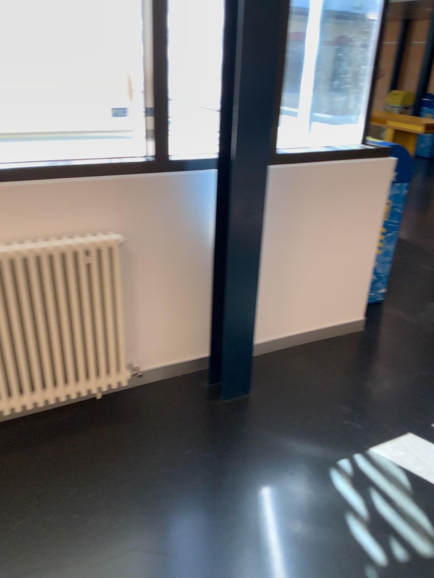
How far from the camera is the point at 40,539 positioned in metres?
1.63

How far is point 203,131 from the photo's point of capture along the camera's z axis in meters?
1.96

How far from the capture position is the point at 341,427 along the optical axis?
2.20 m

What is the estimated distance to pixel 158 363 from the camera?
2471 millimetres

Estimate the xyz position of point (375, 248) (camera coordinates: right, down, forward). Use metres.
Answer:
(1.09, -0.23, 3.28)

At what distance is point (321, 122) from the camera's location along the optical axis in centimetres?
245

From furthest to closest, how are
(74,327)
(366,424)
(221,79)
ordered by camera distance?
(366,424), (74,327), (221,79)

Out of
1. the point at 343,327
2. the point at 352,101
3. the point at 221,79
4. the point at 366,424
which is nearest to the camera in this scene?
the point at 221,79

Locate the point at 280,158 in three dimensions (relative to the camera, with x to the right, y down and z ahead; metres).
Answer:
(0.31, -0.61, 2.33)

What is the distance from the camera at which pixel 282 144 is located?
92.6 inches

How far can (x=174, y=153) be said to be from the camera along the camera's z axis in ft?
6.78

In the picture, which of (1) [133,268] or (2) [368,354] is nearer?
(1) [133,268]

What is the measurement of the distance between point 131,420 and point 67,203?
3.31 feet

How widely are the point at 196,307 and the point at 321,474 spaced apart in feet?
3.03

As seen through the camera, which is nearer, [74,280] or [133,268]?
[74,280]

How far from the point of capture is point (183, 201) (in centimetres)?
215

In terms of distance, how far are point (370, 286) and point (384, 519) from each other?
188 cm

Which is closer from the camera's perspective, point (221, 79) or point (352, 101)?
point (221, 79)

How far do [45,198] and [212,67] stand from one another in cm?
82

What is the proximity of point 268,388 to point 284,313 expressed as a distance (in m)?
0.50

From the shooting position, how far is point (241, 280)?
6.96 feet

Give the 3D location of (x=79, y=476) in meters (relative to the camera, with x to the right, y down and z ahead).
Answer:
(-0.54, 0.76, 1.89)

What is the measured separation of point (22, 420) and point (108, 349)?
495 mm
